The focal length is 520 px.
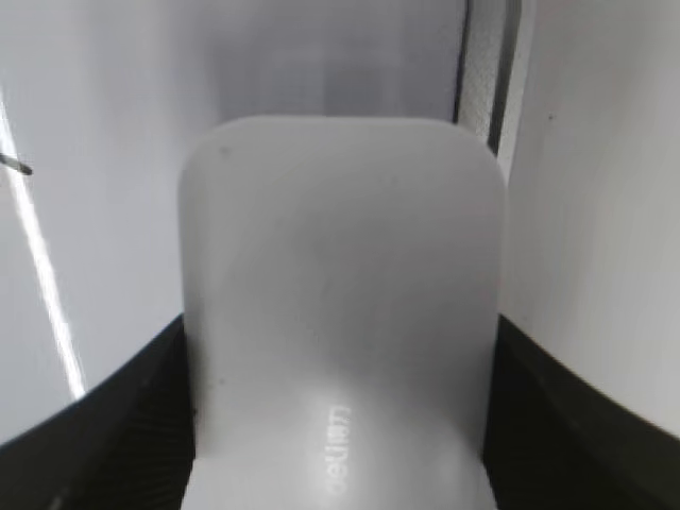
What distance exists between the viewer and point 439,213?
3.77 inches

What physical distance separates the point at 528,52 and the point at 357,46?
0.163 feet

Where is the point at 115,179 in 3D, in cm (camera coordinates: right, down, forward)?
(-7.1, -1.8, 16.3)

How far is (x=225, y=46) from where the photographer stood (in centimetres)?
14.6

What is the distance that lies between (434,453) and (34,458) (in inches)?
2.79

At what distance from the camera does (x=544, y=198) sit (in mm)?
170

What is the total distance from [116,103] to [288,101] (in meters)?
0.050

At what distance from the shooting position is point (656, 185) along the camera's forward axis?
0.551ft

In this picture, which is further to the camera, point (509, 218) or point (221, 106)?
point (509, 218)

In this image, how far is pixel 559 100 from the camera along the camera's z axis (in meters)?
0.157

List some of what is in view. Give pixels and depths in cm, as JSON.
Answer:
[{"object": "eraser", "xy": [341, 319], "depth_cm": 9.9}]

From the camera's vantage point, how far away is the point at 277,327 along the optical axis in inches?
3.91

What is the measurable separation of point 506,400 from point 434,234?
0.033 meters

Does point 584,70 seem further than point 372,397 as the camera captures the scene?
Yes

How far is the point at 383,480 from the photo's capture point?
4.17 inches

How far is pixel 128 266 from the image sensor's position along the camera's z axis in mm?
176

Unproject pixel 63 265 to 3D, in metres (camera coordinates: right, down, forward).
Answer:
(-0.094, 0.010, 0.177)

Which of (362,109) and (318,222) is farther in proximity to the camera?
(362,109)
